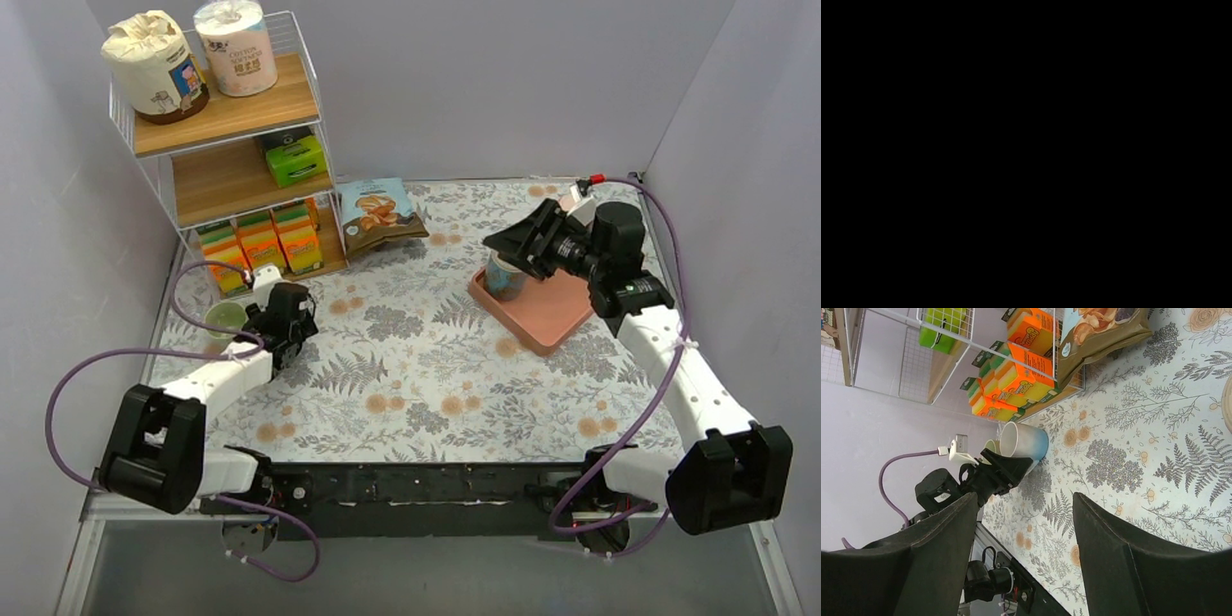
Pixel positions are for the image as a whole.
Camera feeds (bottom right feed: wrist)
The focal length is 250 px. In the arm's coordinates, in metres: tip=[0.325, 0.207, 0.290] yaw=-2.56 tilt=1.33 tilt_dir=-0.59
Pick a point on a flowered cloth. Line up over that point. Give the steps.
Flowered cloth: at (1129, 455)
Spot straight below the gripper: (1225, 511)
Gap right in the picture: about -0.119 m
Gap up in the picture: about 0.094 m
Picture right, in the arm's axes = (cos(yaw), sin(yaw)) = (cos(-2.56), sin(-2.56)) = (-0.836, -0.549)
Picture up, in the arm's axes = (-sin(yaw), cos(yaw)) = (0.549, -0.836)
Move = gap right * picture right + gap up * picture up = -0.119 * (-0.836, -0.549) + 0.094 * (0.549, -0.836) = (0.151, -0.013) m
Goal = tip + move = (0.325, 0.207) + (0.151, -0.013) = (0.476, 0.194) m
Length of the move = sqrt(0.151^2 + (-0.013)^2) = 0.152 m
Lined up before the move (within 0.02 m)? 0.152 >= 0.02, so no
